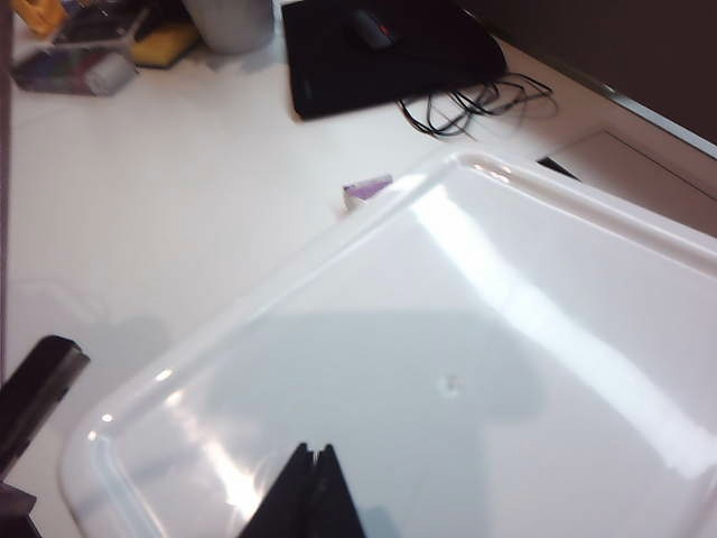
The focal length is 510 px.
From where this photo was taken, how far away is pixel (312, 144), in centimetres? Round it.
About 64 cm.
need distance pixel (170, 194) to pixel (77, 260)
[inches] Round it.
About 5 in.
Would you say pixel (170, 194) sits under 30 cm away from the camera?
No.
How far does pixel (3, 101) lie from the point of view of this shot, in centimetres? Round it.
About 85 cm.
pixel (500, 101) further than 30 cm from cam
Yes.
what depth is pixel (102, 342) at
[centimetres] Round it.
About 48 cm.
